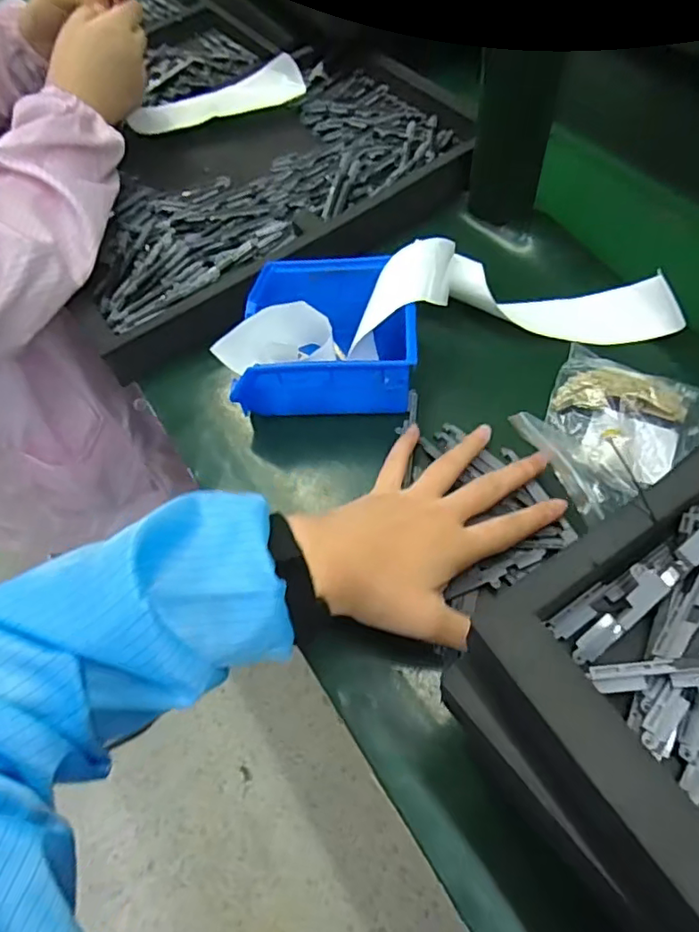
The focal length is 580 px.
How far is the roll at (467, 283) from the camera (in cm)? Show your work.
Edge pixels: (357, 330), (685, 318)
True span: about 25.5 cm
Span in pixels = sqrt((685 - 357)^2 + (330 - 318)^2) = 328 px
Distance = focal length * true span / span in pixels = 580 * 25.5 / 328 = 45.1 cm
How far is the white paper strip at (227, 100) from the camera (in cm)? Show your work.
Edge pixels: (135, 132), (300, 70)
True span: about 19.3 cm
Span in pixels = sqrt((300 - 135)^2 + (132 - 70)^2) = 176 px
Distance = focal length * true span / span in pixels = 580 * 19.3 / 176 = 63.6 cm
